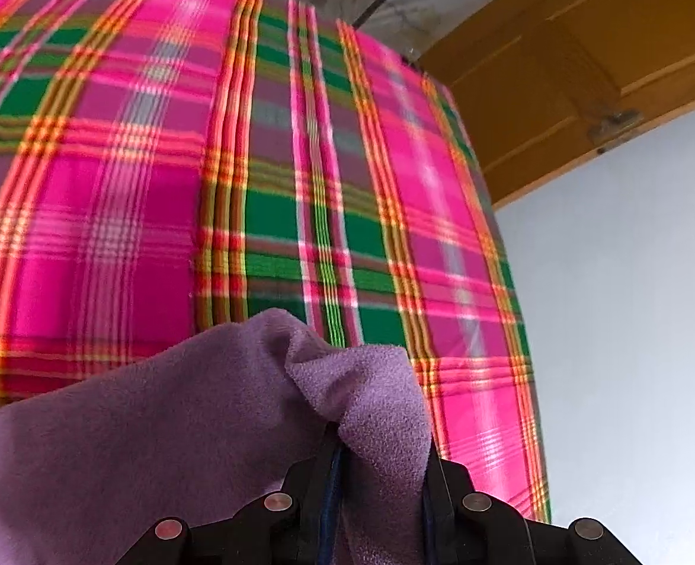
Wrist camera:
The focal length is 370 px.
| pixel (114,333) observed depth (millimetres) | 148 |
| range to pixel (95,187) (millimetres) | 165 |
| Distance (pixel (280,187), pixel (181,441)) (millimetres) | 176 |
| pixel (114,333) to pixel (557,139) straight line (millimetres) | 1175 |
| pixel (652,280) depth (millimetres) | 844 |
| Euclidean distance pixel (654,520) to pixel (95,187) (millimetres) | 1427 |
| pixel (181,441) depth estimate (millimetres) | 122 |
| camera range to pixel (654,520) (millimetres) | 645 |
